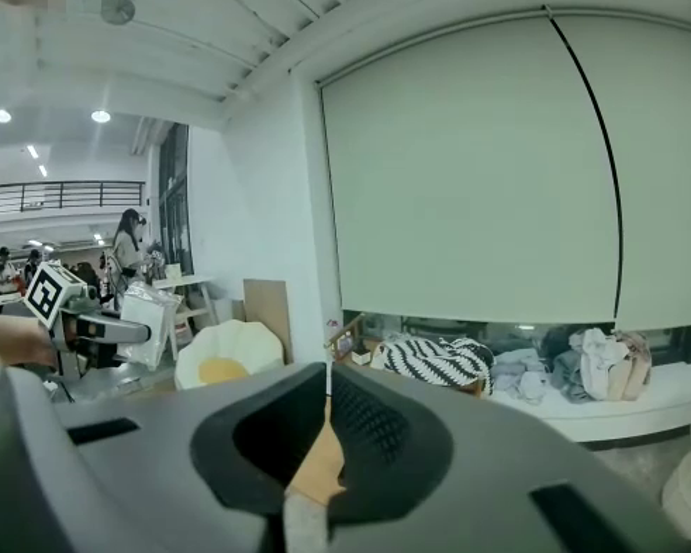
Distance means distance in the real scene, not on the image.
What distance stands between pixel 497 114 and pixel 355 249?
3.933 ft

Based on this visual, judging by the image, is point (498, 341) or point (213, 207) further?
point (213, 207)

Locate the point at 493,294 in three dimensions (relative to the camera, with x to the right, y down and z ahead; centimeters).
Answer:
(80.9, 10.9, 105.1)

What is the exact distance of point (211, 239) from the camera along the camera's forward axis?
2264 mm

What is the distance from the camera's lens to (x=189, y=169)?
97.45 inches

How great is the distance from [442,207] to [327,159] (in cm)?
91.3

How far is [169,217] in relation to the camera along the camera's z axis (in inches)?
156.19

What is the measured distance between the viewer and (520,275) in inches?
37.73

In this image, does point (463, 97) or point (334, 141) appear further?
point (334, 141)

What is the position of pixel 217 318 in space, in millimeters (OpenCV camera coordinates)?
(-1342, 463, 2021)

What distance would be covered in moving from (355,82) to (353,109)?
0.741ft

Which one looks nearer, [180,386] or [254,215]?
[180,386]

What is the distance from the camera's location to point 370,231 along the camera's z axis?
1.390 meters

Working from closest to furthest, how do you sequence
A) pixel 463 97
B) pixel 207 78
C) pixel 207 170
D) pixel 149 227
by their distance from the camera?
pixel 463 97 → pixel 207 78 → pixel 207 170 → pixel 149 227

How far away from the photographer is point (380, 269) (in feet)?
4.593

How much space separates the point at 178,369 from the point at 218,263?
1270 millimetres

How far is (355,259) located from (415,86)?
1.217 meters

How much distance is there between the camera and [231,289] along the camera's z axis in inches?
84.59

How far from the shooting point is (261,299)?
182.6cm

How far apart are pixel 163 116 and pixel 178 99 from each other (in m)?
0.214

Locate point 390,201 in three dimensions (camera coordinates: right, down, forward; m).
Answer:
(0.286, -0.464, 1.276)

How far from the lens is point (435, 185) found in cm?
111.0

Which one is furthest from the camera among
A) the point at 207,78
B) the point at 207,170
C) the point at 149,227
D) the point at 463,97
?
the point at 149,227
